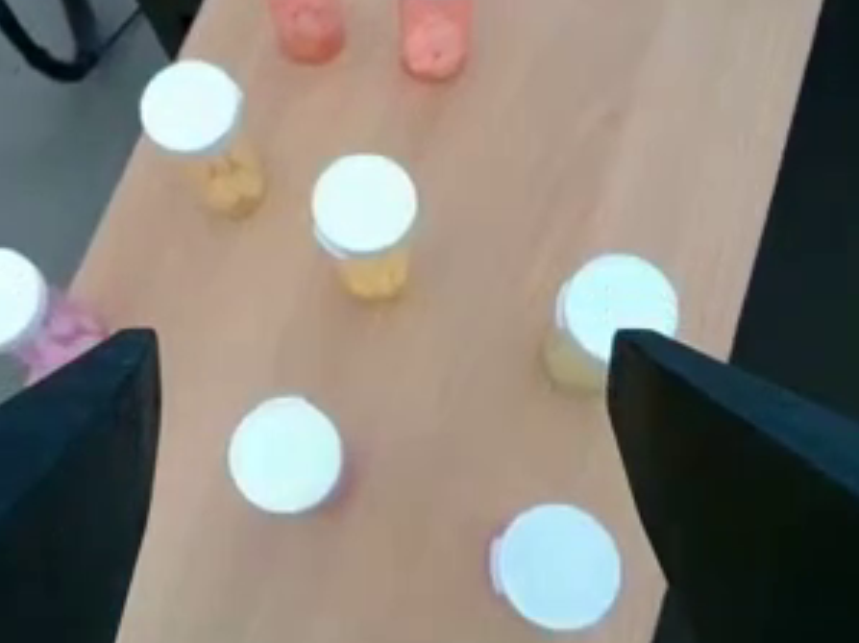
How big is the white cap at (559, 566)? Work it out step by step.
Physical size ~ 2.5 cm
Endpoints: (517, 609), (600, 526)
Apparent size = sqrt((600 - 517)**2 + (609 - 526)**2) = 117 px
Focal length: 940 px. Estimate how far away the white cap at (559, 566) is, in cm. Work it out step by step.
Depth = focal length * physical size / apparent size = 940 * 2.5 / 117 = 20.1 cm
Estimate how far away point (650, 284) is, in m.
0.22
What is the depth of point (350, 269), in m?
0.27
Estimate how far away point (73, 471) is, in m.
0.08
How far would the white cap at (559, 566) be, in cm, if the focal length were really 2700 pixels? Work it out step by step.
Depth = focal length * physical size / apparent size = 2700 * 2.5 / 117 = 57.7 cm
